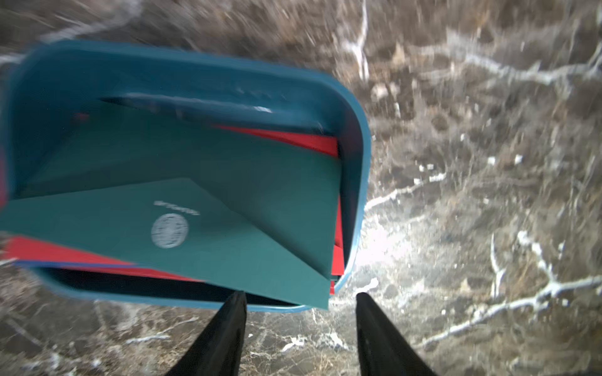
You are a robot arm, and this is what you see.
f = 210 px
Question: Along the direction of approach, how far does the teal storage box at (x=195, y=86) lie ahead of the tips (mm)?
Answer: 130 millimeters

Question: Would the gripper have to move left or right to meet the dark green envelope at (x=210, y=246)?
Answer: Left

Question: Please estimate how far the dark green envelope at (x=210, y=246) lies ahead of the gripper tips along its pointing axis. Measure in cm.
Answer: 4.4 centimeters

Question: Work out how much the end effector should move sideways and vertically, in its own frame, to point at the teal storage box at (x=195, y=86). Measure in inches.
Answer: Left: 3.3 inches / up: 2.9 inches

